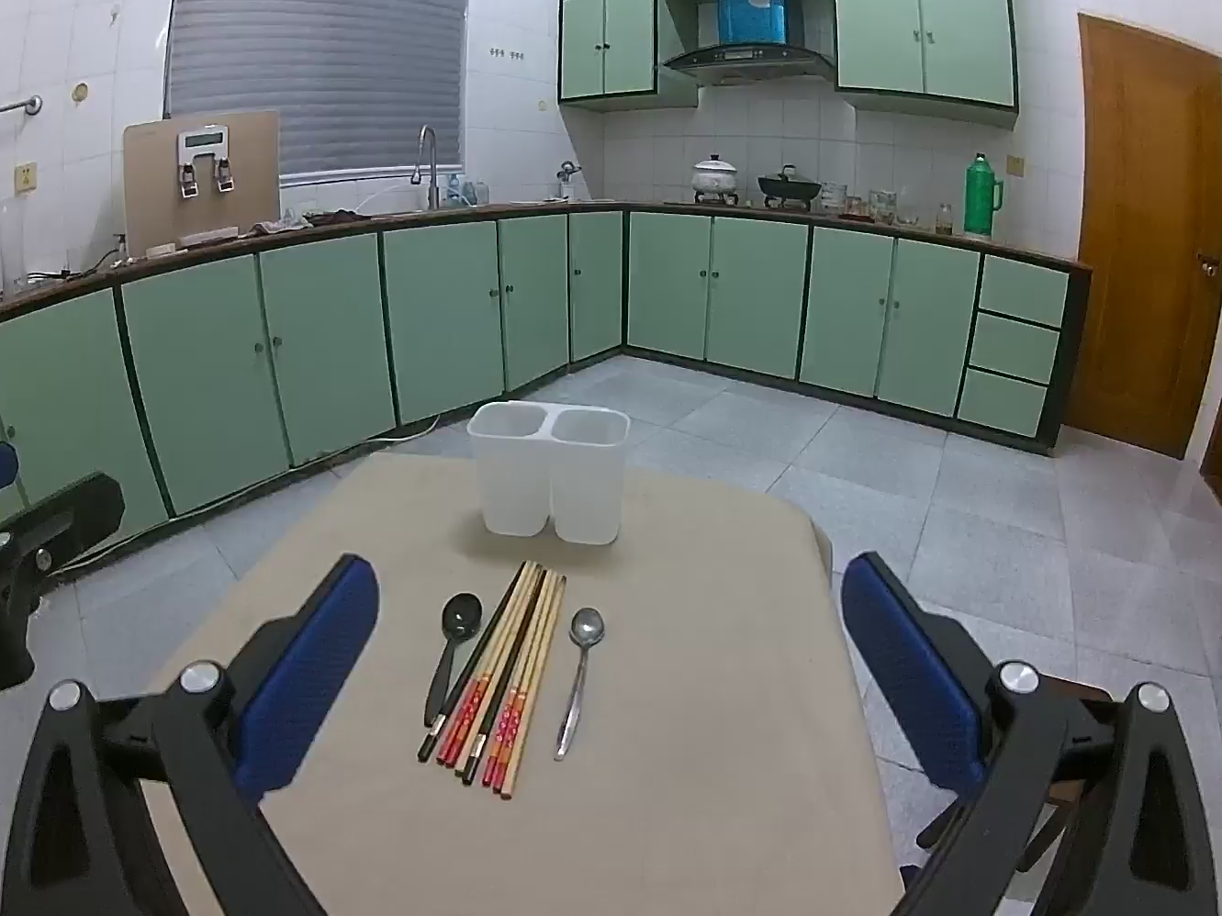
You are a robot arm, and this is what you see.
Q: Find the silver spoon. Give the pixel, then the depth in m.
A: (579, 676), 0.394 metres
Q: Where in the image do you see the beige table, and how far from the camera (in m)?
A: (655, 814), 0.284 metres
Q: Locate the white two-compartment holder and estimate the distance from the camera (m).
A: (550, 485), 0.547 metres
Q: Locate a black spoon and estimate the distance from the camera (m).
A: (455, 632), 0.430 metres
